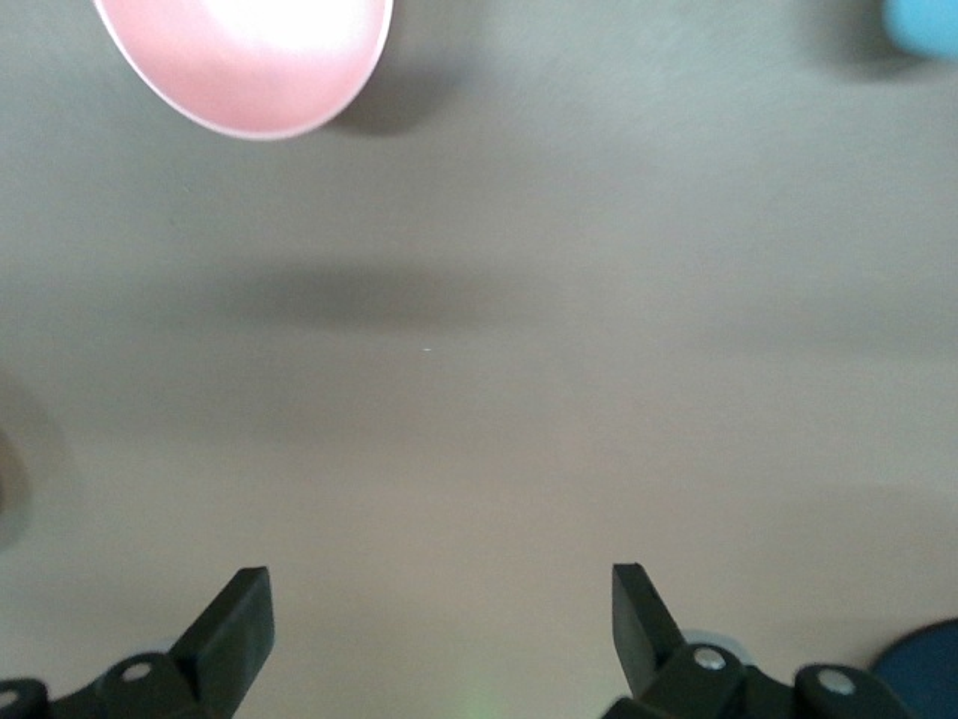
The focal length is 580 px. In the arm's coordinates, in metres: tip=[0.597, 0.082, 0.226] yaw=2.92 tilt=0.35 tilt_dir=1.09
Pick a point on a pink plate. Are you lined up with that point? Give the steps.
Pink plate: at (250, 68)
Where the gripper would land: (494, 299)
Offset right in the picture ≈ -0.129 m
Offset up in the picture ≈ 0.134 m
Picture right, in the arm's axes = (cos(yaw), sin(yaw)) = (cos(2.92), sin(2.92)) = (-0.976, 0.220)
Picture up, in the arm's axes = (-sin(yaw), cos(yaw)) = (-0.220, -0.976)
Move = offset right × picture right + offset up × picture up = -0.129 × (-0.976, 0.220) + 0.134 × (-0.220, -0.976) = (0.096, -0.159) m
Goal = tip + move = (0.597, 0.082) + (0.096, -0.159) = (0.693, -0.077) m
Distance to move = √(0.096² + (-0.159)²) = 0.186 m
Lined up (within 0.02 m)? 0.186 ≥ 0.02, so no
